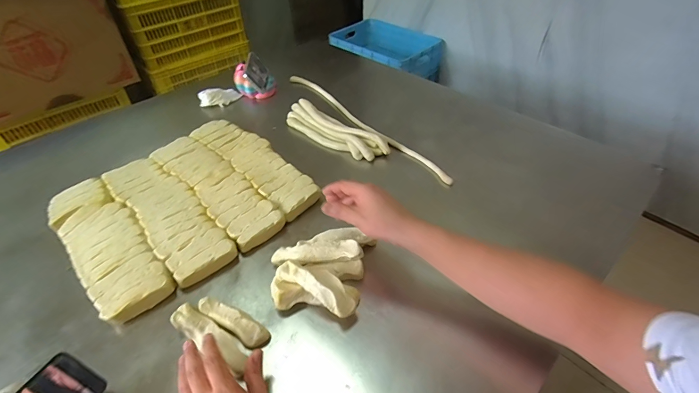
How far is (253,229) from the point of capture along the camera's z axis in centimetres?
63.6

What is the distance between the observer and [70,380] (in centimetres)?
44.0

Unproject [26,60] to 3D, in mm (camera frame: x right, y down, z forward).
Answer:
(-1401, -591, 1504)

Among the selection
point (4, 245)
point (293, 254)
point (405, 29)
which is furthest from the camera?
point (405, 29)

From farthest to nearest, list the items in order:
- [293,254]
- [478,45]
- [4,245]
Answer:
[478,45], [4,245], [293,254]

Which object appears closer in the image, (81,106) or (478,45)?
(478,45)

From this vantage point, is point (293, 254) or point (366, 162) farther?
point (366, 162)

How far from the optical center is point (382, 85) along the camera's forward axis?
1.078 metres

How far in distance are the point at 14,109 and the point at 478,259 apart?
6.889 ft

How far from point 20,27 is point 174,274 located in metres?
1.595

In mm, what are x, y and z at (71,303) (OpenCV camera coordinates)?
(-474, 183, 592)

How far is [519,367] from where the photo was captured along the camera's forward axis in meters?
0.551

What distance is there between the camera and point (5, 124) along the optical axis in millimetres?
1601

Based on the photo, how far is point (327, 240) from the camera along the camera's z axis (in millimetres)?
601

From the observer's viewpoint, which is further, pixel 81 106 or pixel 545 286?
pixel 81 106

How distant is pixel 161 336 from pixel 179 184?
1.005 feet

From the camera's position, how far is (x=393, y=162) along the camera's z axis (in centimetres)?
81.2

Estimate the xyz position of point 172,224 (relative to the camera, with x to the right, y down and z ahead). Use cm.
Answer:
(-31.9, 5.1, 62.6)

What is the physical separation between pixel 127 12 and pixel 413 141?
1631 millimetres

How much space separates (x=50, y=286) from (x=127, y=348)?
22.6 centimetres

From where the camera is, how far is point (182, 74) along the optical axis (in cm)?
198.9

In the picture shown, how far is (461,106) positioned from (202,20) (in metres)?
1.636

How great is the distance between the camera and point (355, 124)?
0.929 metres
